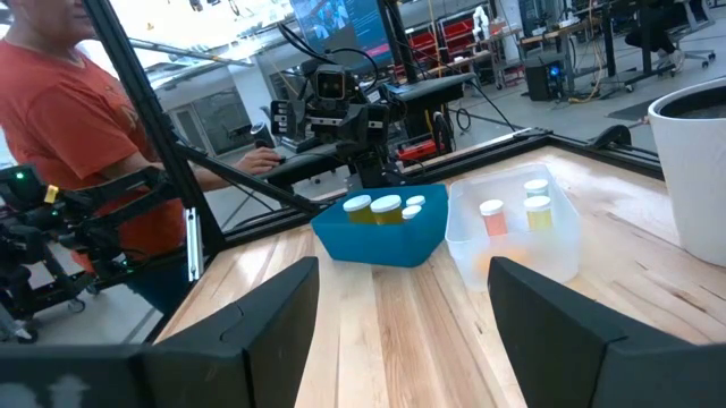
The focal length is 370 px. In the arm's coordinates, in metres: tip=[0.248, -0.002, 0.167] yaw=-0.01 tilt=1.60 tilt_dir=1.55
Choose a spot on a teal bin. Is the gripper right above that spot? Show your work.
Teal bin: pixel (394, 245)
Where the gripper would land: below the picture
Offset right in the picture ≈ -0.027 m
Offset up in the picture ≈ 0.344 m
Picture right, in the arm's axes = (cos(yaw), sin(yaw)) = (cos(-0.01), sin(-0.01)) = (1.000, -0.010)
Picture up, in the arm's axes = (-sin(yaw), cos(yaw)) = (0.010, 1.000)
Move = offset right × picture right + offset up × picture up = -0.027 × (1.000, -0.010) + 0.344 × (0.010, 1.000) = (-0.024, 0.344) m
Goal = tip + move = (0.248, -0.002) + (-0.024, 0.344) = (0.224, 0.342) m
Length of the move = √((-0.024)² + 0.344²) = 0.345 m
Lined up (within 0.02 m)? 0.345 ≥ 0.02, so no
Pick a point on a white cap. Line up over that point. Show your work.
White cap: pixel (490, 209)
Where the gripper would land: below the picture
Offset right in the picture ≈ 0.096 m
Offset up in the picture ≈ 0.309 m
Picture right, in the arm's axes = (cos(yaw), sin(yaw)) = (cos(-0.01), sin(-0.01)) = (1.000, -0.010)
Picture up, in the arm's axes = (-sin(yaw), cos(yaw)) = (0.010, 1.000)
Move = offset right × picture right + offset up × picture up = 0.096 × (1.000, -0.010) + 0.309 × (0.010, 1.000) = (0.099, 0.308) m
Goal = tip + move = (0.248, -0.002) + (0.099, 0.308) = (0.347, 0.306) m
Length of the move = √(0.099² + 0.308²) = 0.324 m
Lined up before the move (within 0.02 m)? 0.324 ≥ 0.02, so no
